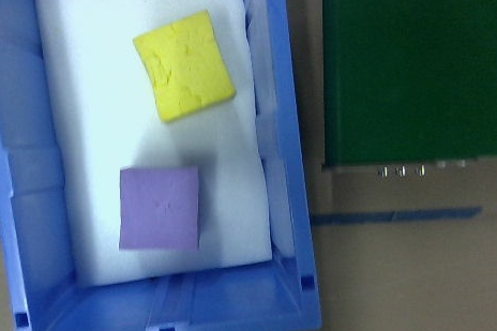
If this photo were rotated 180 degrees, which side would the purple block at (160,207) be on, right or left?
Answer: right
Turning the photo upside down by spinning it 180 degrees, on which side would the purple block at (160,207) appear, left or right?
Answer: right
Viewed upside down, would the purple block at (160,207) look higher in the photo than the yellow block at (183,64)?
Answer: yes
